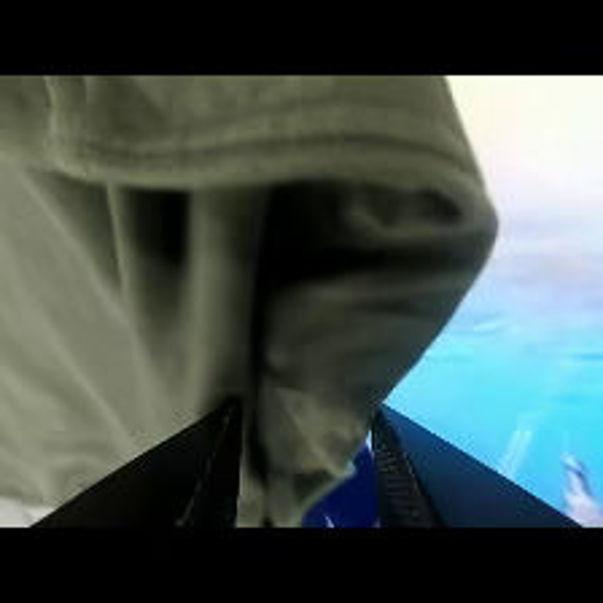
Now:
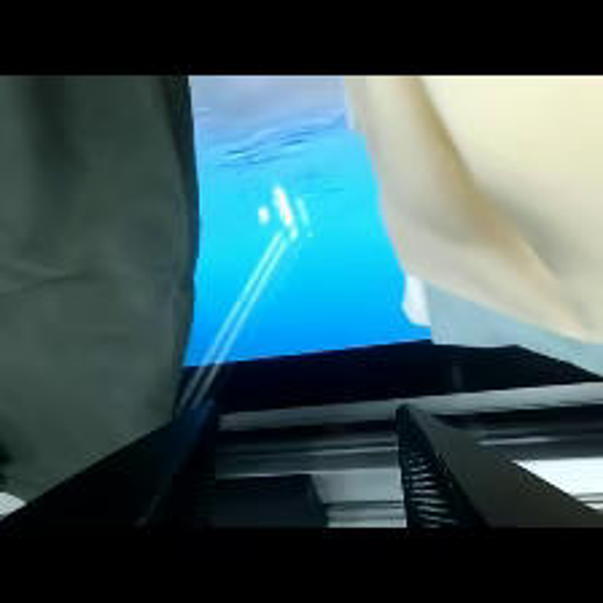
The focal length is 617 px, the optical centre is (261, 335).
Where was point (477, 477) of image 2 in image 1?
on the gripper
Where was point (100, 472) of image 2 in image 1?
on the gripper
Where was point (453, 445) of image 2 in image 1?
on the gripper
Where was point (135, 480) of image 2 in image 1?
on the gripper
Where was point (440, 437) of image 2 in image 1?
on the gripper
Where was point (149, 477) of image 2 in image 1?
on the gripper
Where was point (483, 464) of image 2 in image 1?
on the gripper
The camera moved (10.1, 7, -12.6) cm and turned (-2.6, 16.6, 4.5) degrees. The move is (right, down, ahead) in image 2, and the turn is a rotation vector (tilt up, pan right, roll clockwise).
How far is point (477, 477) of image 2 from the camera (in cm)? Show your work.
In image 1: it moves with the camera, so can't triangulate
Depth by eye ≈ 12.8 cm
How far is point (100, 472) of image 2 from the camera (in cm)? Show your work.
In image 1: it moves with the camera, so can't triangulate
Depth by eye ≈ 12.3 cm
